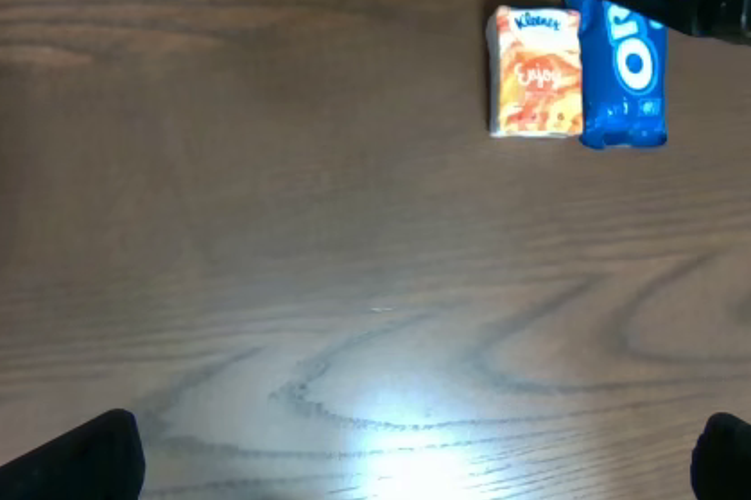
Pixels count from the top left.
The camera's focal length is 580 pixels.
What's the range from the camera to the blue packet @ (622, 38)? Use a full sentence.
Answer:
The image puts the blue packet @ (622, 38) at a depth of 34.1 centimeters.
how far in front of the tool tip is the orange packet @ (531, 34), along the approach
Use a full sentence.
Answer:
Along the gripper's pointing direction, the orange packet @ (531, 34) lies ahead of the fingertips by 28.4 centimeters.
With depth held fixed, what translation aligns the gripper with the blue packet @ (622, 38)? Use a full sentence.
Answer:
The gripper is lined up with the blue packet @ (622, 38) once it moves 12.3 centimeters right and 2.9 centimeters up.
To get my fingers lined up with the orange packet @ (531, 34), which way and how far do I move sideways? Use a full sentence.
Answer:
Compared with the fingertips, the orange packet @ (531, 34) sits off to the side by 6.8 centimeters right.
